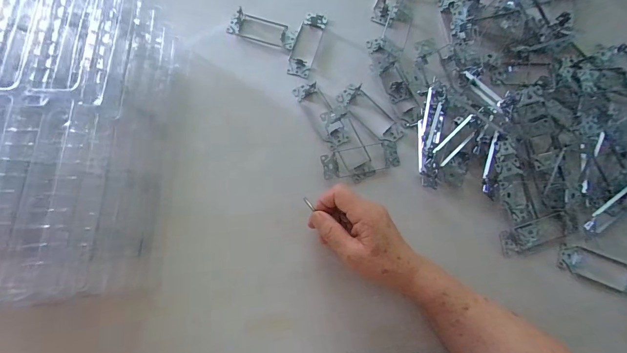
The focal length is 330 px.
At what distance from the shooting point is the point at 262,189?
45.8 cm

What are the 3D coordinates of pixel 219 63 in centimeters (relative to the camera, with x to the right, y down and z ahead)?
(-13.8, -16.6, 48.4)

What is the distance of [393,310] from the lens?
385 mm

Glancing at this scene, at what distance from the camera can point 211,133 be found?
17.87 inches

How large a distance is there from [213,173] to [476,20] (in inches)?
17.22

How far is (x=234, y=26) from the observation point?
49.2 centimetres

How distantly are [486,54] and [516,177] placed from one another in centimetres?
18.4

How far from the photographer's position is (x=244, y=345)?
411 mm

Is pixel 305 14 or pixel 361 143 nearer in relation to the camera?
pixel 361 143

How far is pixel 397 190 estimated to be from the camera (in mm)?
429

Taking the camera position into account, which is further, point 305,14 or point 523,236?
point 305,14

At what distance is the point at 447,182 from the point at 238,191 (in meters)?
0.284

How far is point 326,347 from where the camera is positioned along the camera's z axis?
0.404 metres

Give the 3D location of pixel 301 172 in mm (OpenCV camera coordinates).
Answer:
(-16, -5, 450)

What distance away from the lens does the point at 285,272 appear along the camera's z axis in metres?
0.435

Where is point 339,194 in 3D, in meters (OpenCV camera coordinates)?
(0.029, 0.020, 0.370)

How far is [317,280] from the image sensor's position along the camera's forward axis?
1.397ft

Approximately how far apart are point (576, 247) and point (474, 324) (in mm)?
191

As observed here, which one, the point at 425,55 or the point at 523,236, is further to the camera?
the point at 425,55

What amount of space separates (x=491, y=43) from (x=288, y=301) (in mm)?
460

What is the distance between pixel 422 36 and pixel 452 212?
0.254 m
